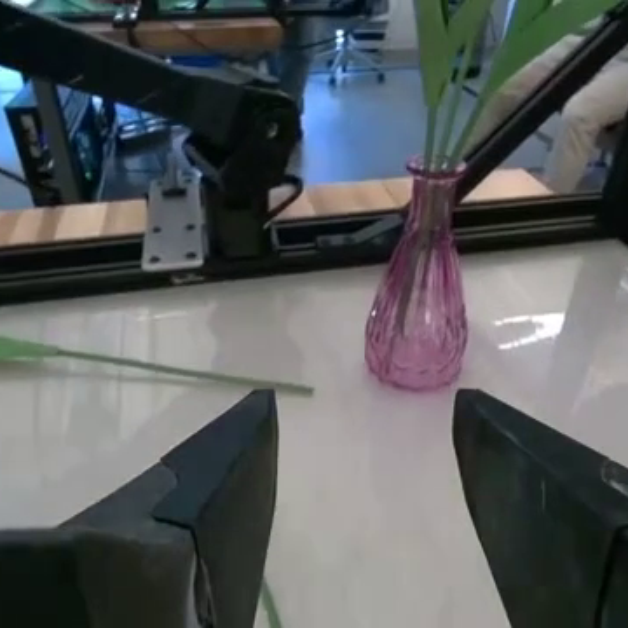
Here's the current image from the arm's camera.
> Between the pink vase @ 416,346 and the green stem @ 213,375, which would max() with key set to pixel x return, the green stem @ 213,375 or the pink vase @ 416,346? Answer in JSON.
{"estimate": "the pink vase"}
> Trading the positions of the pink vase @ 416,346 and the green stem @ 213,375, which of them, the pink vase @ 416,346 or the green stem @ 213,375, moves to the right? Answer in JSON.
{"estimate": "the green stem"}
